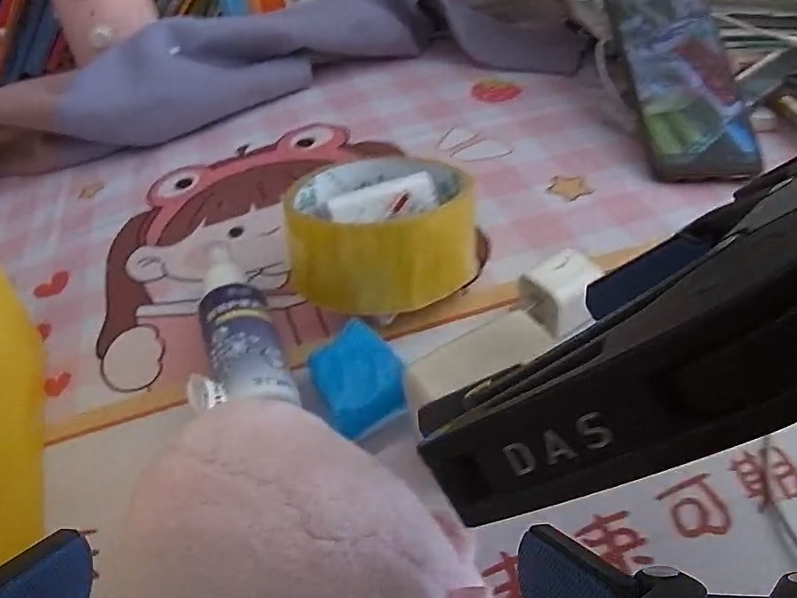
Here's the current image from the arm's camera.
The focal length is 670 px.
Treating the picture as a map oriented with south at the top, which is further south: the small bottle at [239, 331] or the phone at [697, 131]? the phone
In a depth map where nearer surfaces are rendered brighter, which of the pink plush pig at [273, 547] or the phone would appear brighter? the pink plush pig
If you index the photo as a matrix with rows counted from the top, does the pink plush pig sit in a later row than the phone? yes
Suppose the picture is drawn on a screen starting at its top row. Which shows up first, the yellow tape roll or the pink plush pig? the yellow tape roll
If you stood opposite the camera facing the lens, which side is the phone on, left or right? left
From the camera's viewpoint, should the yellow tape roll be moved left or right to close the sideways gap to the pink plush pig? left
